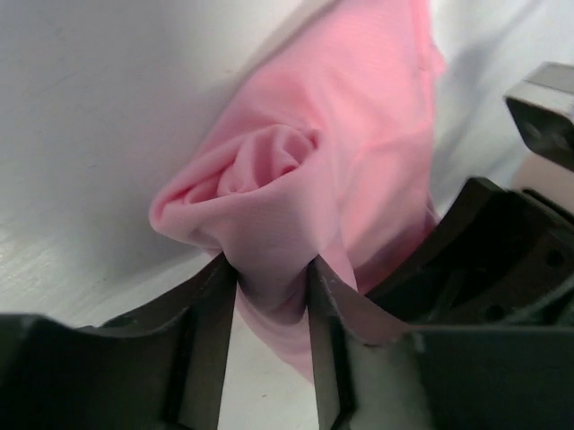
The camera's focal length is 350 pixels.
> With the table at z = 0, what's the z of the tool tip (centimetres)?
The tips are 2.1cm up.
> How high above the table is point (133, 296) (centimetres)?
Its height is 0.0cm.
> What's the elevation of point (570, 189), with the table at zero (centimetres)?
Its height is 7.6cm.
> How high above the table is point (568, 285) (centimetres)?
Its height is 10.0cm.
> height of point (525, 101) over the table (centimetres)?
It's 5.0cm up.
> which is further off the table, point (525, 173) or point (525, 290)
Point (525, 290) is higher.
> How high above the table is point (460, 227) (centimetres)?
Its height is 4.6cm.
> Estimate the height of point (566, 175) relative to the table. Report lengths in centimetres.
It's 7.2cm up.
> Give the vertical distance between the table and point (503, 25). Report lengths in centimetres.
It's 0.0cm up.
